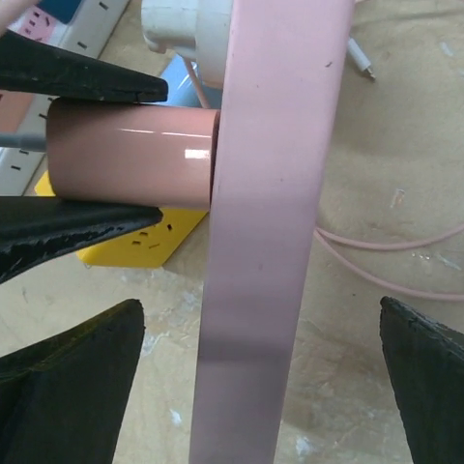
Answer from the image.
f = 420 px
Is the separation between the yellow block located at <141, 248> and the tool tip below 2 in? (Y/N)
N
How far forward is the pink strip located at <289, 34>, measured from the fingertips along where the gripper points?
1.6 cm
